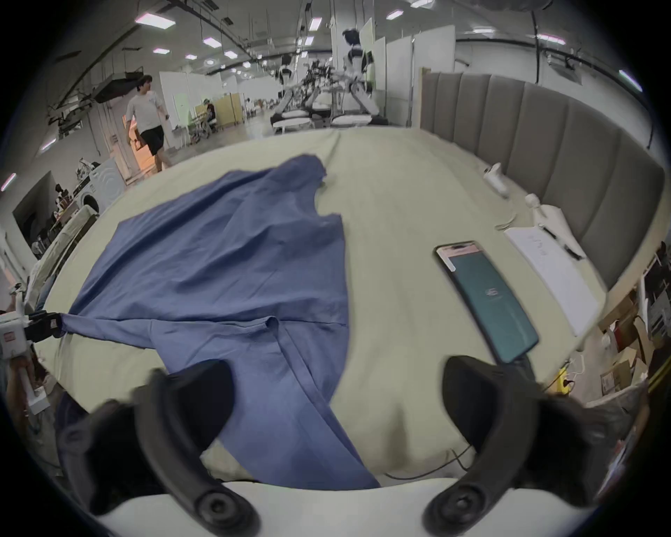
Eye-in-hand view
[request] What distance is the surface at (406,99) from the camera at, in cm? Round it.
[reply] 235 centimeters
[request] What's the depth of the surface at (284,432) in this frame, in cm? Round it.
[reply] 11 centimeters
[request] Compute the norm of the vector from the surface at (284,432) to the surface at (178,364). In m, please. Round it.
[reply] 0.16 meters
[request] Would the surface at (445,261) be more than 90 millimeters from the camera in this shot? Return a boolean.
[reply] True
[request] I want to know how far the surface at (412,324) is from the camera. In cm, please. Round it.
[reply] 17 centimeters
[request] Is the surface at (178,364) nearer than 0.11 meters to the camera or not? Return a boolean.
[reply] False
